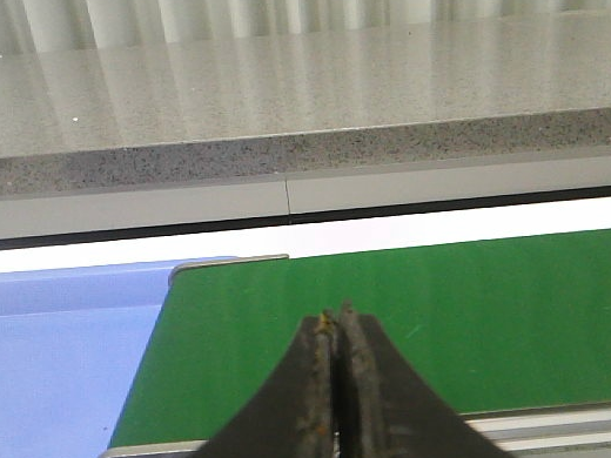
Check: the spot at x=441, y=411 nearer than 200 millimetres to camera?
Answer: yes
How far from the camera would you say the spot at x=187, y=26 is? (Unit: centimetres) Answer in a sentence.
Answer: From where the picture was taken, the spot at x=187, y=26 is about 101.5 centimetres away.
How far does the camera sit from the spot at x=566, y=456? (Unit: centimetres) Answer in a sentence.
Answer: The camera sees the spot at x=566, y=456 at a depth of 25.9 centimetres.
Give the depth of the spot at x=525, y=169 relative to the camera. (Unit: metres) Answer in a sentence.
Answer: Seen from the camera, the spot at x=525, y=169 lies at a depth of 0.562 metres.
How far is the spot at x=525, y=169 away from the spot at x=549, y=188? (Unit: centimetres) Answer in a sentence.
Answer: The segment joining the spot at x=525, y=169 and the spot at x=549, y=188 has a length of 3.5 centimetres.
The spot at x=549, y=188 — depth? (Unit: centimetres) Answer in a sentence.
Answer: Relative to the camera, the spot at x=549, y=188 sits at a depth of 57.4 centimetres.
